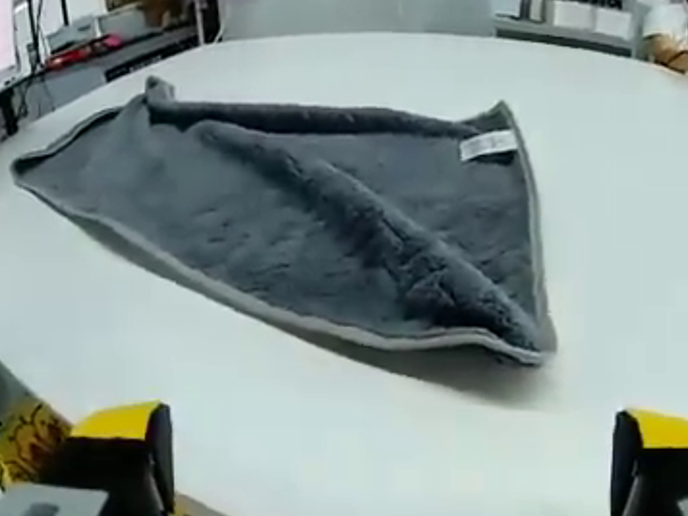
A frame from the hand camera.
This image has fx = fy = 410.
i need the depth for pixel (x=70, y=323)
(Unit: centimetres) I'd estimate 23.1 centimetres.
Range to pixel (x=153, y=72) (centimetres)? The camera is 95.7 centimetres from pixel (x=153, y=72).
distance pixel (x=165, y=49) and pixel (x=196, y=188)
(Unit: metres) ~2.703 metres
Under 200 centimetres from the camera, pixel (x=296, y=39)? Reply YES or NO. YES
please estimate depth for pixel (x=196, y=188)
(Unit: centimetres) 33.4 centimetres, roughly.
